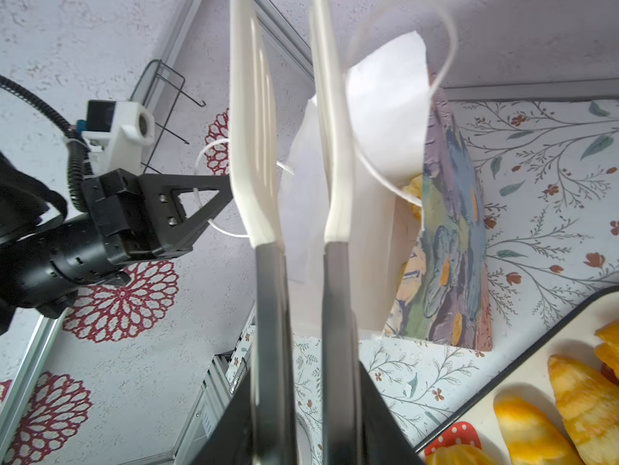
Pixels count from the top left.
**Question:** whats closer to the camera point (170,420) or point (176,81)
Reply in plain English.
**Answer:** Between point (170,420) and point (176,81), the lens is nearest to point (176,81).

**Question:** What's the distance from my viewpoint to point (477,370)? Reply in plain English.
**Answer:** The depth at point (477,370) is 33.1 cm.

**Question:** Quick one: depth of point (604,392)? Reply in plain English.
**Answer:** The depth at point (604,392) is 23.7 cm.

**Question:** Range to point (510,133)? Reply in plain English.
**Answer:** Point (510,133) appears at a camera distance of 37.9 cm.

